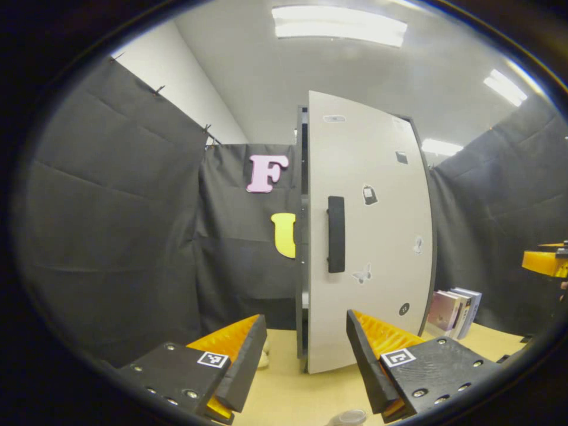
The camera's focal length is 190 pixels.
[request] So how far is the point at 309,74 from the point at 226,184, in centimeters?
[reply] Approximately 205.6 centimeters.
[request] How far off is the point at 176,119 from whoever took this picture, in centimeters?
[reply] Approximately 104.3 centimeters.
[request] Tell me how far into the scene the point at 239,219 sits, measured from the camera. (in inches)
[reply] Approximately 49.3 inches.
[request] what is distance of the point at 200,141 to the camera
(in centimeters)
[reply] Approximately 137.7 centimeters.
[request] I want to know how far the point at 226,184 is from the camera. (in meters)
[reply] Approximately 1.362 meters.
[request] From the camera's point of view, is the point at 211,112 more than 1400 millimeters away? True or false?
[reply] True.
